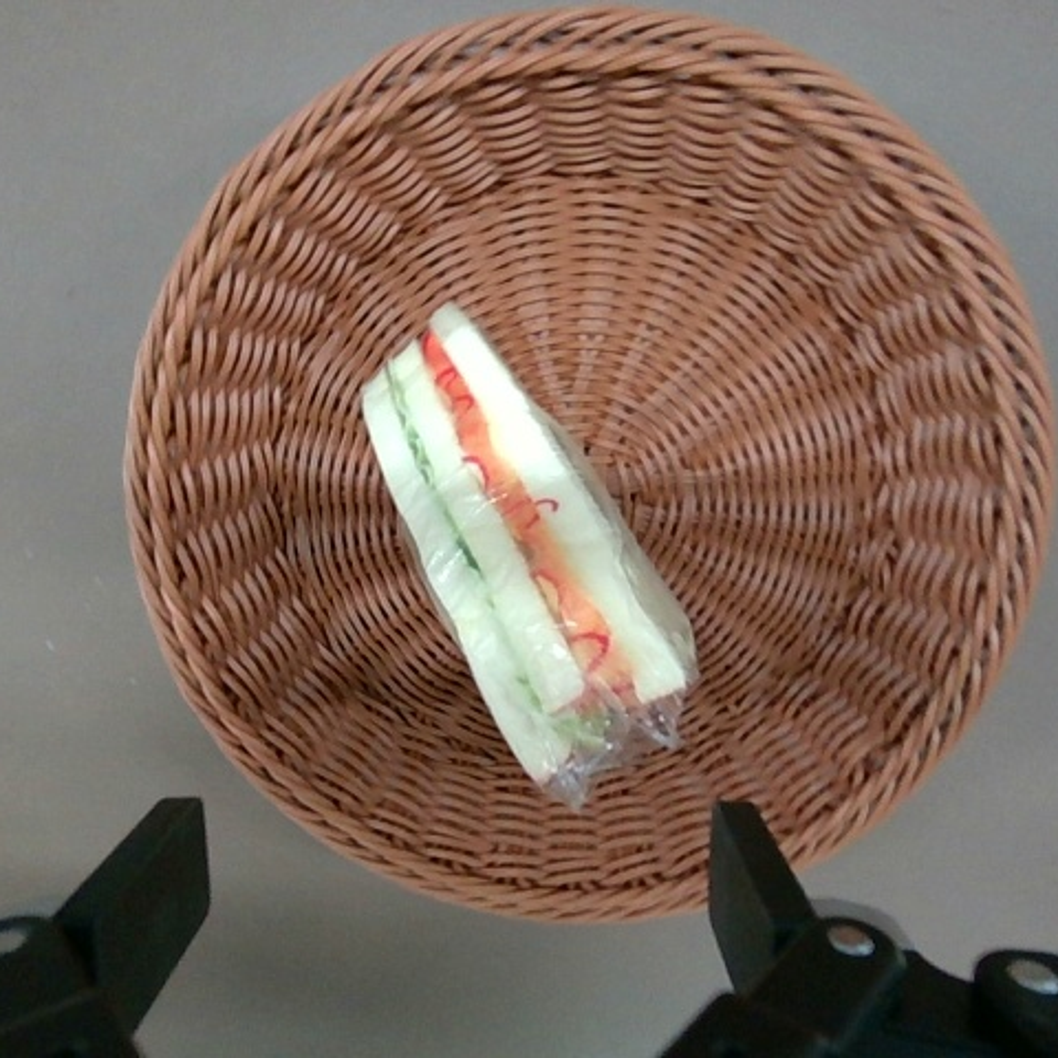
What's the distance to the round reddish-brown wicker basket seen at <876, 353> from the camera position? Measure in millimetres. The round reddish-brown wicker basket seen at <876, 353> sits about 290 mm away.
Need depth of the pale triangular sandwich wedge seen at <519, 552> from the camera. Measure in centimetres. Somewhere near 23 cm.
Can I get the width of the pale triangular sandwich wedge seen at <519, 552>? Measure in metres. About 0.06 m across.
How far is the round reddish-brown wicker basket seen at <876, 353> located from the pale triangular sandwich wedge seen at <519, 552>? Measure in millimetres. The distance is about 151 mm.
